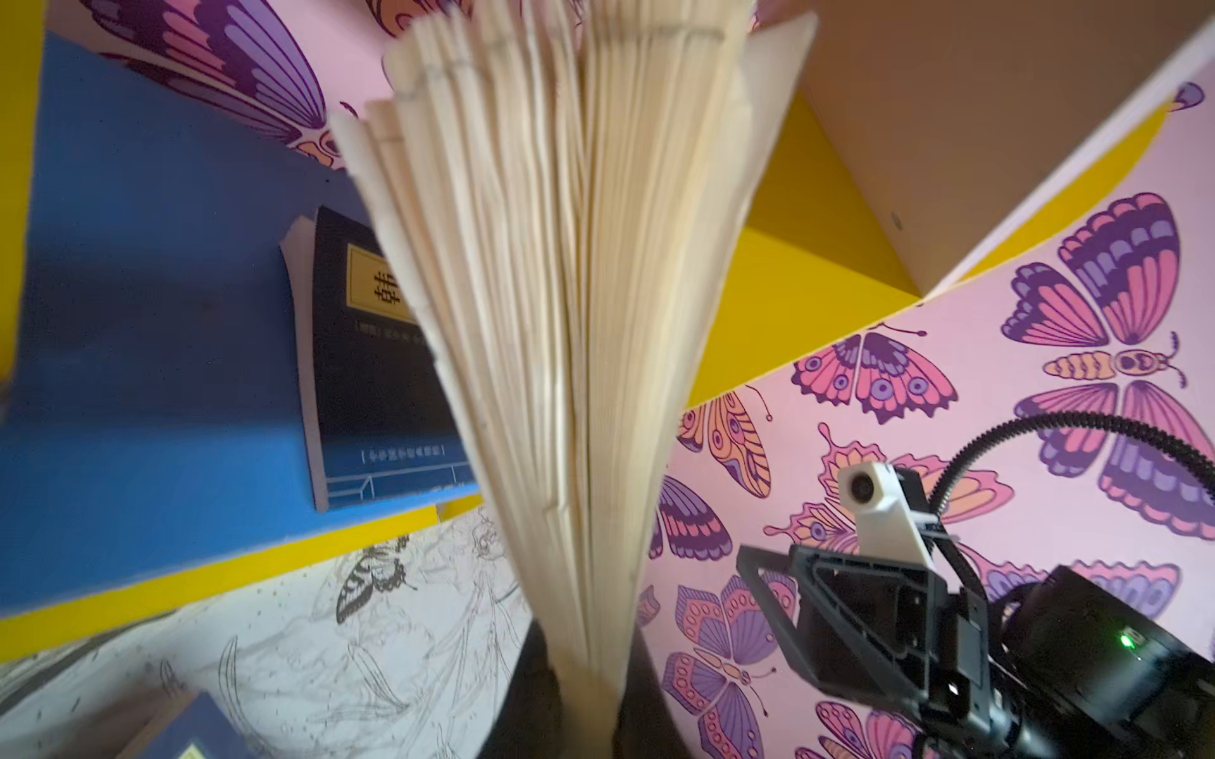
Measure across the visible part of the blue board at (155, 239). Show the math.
Real size ≈ 20.2 cm
Edge pixels: (109, 61), (238, 554)
Size in pixels = √((238 − 109)² + (554 − 61)²) = 510 px
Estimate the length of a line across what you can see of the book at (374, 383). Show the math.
Real size ≈ 13.1 cm
Edge pixels: (344, 216), (395, 496)
Size in pixels = √((395 − 344)² + (496 − 216)²) = 285 px
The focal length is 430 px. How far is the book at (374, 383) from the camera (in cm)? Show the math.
Distance from the camera = focal length × real size / size in pixels = 430 × 13.1 / 285 = 19.8 cm
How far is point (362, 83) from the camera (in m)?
0.360
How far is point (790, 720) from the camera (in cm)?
56.2
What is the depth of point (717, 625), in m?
0.609
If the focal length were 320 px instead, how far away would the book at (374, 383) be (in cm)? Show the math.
Distance from the camera = focal length × real size / size in pixels = 320 × 13.1 / 285 = 14.7 cm
